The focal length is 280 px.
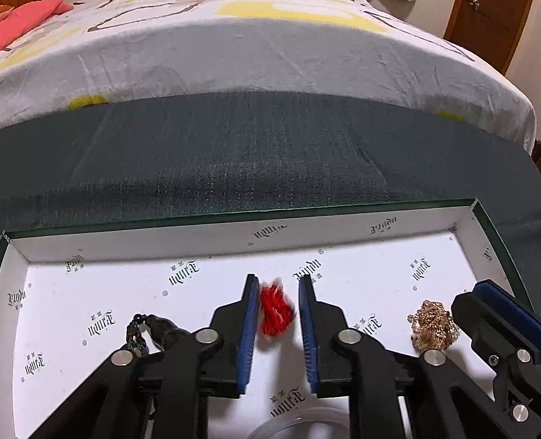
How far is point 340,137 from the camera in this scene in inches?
10.66

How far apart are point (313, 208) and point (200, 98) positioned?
0.790 ft

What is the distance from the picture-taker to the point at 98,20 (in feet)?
1.308

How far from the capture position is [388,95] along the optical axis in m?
0.341

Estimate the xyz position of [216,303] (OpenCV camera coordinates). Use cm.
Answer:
(-2.9, 4.5, 14.2)

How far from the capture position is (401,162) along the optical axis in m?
0.255

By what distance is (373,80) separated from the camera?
1.081 feet

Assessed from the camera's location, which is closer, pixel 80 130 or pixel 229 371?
pixel 229 371

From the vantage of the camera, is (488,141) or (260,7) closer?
(488,141)

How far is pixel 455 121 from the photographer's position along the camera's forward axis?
0.342m

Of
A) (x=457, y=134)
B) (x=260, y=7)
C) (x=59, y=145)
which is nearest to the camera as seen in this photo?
(x=59, y=145)

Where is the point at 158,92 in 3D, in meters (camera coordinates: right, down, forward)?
(-0.151, -0.168, 0.323)

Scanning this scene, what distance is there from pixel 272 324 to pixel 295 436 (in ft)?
0.196

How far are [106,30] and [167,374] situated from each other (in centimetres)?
48.6

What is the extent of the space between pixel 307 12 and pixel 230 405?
477 millimetres

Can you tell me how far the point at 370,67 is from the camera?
318 mm

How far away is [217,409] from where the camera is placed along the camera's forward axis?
0.108m
